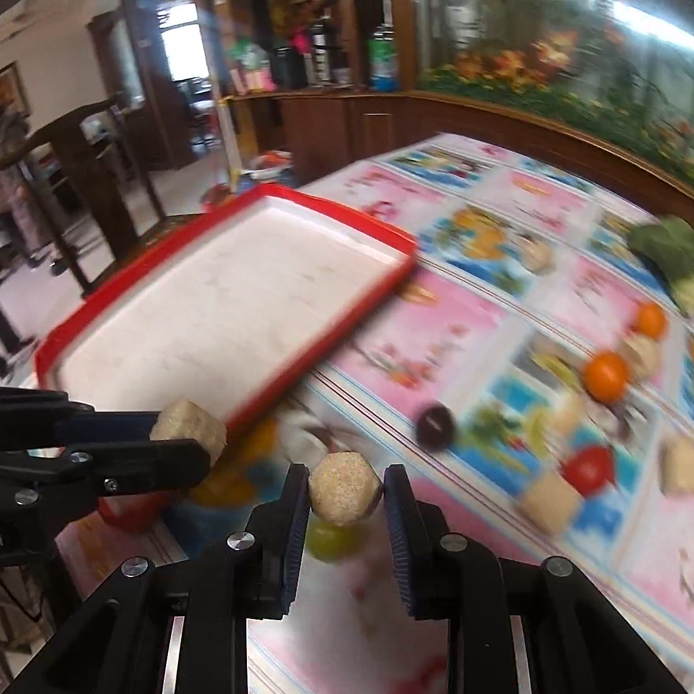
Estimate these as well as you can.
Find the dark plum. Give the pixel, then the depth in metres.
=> column 435, row 423, 0.178 metres
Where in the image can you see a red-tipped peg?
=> The camera can't see the red-tipped peg from here.
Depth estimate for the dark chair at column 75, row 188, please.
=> 0.643 metres.
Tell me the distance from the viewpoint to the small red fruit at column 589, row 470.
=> 0.148 metres.
